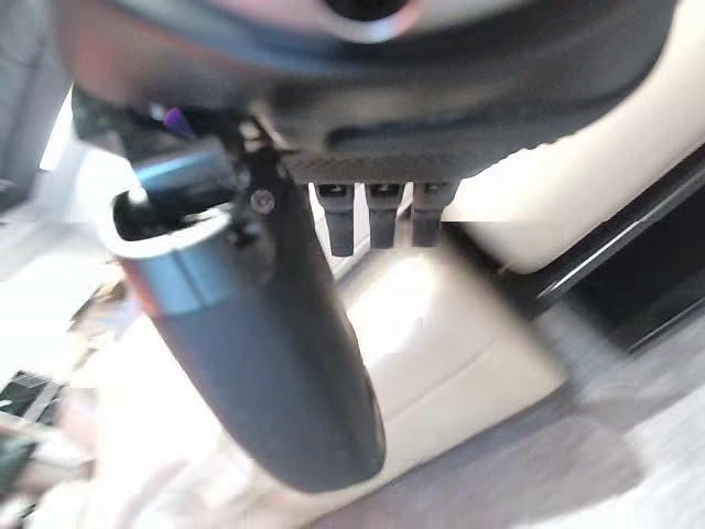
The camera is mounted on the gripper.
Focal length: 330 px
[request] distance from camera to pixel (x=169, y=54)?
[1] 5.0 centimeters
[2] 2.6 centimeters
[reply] [1] 5.0 centimeters
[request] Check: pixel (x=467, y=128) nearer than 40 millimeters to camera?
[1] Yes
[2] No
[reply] [2] No
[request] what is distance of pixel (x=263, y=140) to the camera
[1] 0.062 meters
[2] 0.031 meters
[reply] [1] 0.062 meters
